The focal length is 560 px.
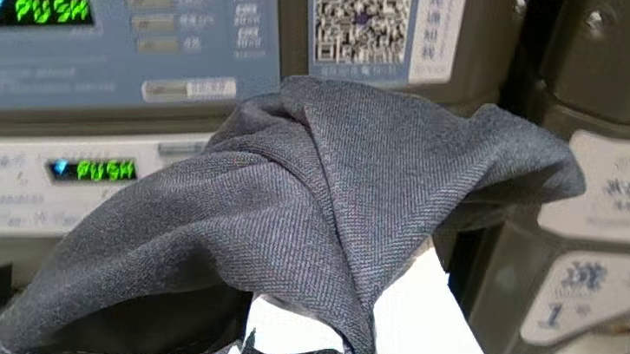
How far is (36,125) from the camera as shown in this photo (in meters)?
0.410

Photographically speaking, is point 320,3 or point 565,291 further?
point 565,291

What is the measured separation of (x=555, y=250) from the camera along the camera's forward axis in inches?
20.20

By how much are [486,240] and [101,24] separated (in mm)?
401

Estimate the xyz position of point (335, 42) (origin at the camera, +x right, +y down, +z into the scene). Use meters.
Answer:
(0.014, -0.089, 0.387)

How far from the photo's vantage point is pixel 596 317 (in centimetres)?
56.9

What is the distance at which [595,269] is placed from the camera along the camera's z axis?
0.522 metres

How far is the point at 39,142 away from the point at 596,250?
1.552 ft

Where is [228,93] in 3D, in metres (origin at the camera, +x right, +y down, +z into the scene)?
(-0.060, -0.058, 0.398)

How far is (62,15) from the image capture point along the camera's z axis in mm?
354

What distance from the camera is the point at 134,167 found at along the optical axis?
441 millimetres

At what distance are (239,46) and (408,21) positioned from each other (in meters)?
0.111

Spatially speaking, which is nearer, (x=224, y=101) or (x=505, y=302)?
(x=224, y=101)

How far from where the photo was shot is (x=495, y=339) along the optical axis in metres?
0.624

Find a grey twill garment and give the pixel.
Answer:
(292, 194)

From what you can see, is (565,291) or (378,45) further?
(565,291)

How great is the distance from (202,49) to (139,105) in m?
0.065

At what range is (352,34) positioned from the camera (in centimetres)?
38.4
